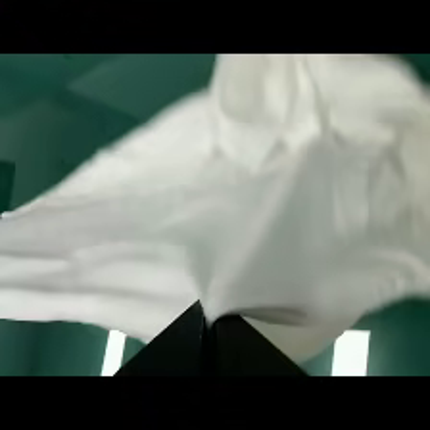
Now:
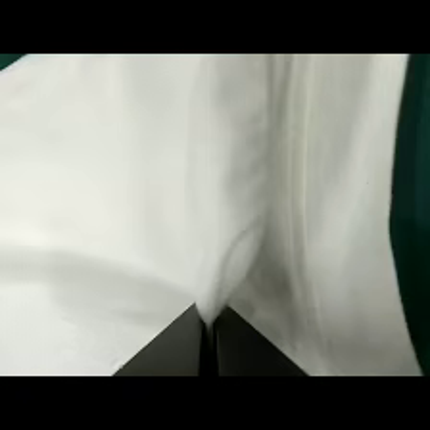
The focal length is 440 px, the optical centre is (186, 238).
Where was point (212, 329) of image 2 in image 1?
on the gripper
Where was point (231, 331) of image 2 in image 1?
on the gripper
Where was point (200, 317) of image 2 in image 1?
on the gripper
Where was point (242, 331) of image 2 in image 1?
on the gripper
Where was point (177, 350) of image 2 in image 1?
on the gripper
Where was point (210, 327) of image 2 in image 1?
on the gripper
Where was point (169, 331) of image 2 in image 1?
on the gripper
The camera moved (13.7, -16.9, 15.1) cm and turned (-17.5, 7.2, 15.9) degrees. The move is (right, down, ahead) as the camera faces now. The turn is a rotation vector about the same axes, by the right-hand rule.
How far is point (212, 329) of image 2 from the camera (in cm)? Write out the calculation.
Match in image 1: it moves with the camera, so can't triangulate
Estimated depth ≈ 14.7 cm
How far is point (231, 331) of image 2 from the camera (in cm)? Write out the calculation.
Match in image 1: it moves with the camera, so can't triangulate
Estimated depth ≈ 13.3 cm
